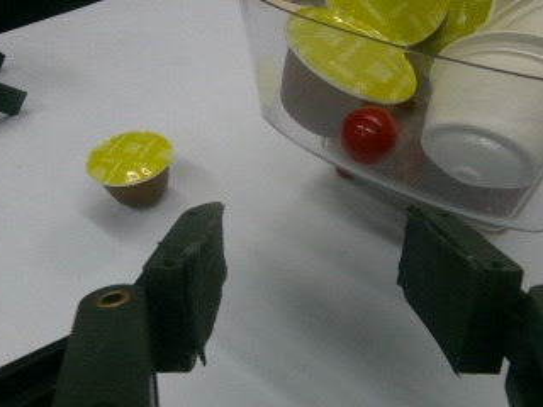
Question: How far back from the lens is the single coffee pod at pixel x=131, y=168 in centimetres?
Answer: 22.5

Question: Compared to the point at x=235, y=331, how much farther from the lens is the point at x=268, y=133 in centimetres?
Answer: 11.8

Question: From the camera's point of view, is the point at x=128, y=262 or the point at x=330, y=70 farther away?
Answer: point at x=128, y=262

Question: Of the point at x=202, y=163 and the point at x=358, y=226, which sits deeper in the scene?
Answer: point at x=202, y=163

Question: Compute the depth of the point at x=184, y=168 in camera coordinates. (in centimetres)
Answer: 27.9

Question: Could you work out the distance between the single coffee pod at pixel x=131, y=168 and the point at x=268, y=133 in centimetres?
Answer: 12.5

